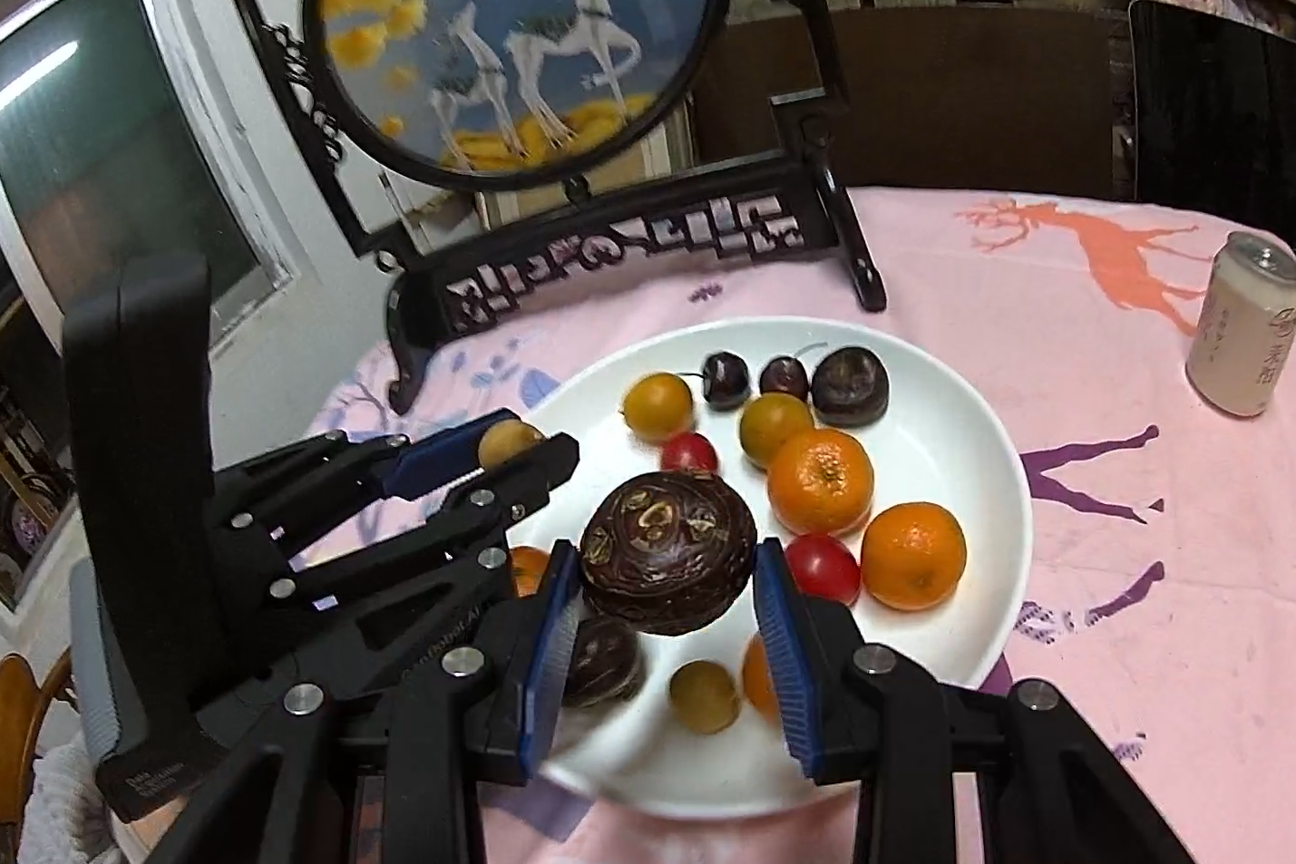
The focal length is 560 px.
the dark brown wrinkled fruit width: 3.7 centimetres
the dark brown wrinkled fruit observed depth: 11.1 centimetres
